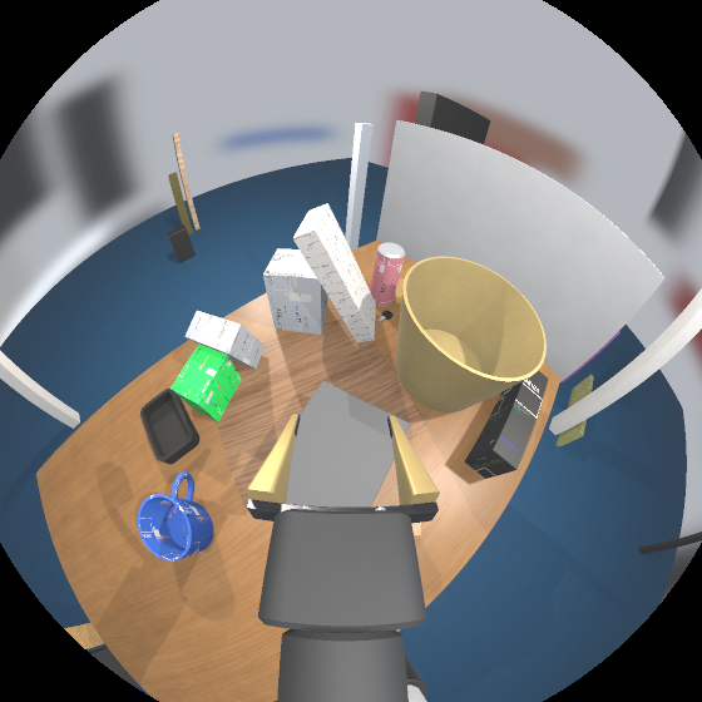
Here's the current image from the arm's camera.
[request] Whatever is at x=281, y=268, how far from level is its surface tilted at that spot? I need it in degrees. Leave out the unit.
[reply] 1
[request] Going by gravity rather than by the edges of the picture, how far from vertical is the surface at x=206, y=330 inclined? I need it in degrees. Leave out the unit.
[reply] 70
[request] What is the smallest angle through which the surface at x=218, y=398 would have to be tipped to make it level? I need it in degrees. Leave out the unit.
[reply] 90
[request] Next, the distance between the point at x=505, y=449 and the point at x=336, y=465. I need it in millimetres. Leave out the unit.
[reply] 234
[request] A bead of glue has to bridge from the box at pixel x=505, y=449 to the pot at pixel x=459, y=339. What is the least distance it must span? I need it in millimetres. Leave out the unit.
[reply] 25
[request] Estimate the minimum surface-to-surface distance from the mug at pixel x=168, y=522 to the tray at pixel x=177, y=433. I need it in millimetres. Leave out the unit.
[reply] 45
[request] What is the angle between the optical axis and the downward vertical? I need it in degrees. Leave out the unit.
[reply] 35
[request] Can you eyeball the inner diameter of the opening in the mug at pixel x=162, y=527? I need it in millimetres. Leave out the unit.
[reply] 83
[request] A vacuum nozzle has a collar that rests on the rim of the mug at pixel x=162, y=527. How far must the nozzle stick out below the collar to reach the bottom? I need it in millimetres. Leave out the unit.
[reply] 67
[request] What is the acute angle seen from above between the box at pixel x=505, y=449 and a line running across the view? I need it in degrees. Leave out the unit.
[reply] 48
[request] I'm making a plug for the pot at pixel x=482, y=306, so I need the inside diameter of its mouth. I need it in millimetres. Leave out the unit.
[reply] 230
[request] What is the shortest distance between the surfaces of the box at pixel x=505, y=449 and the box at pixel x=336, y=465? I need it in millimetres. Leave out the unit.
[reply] 124
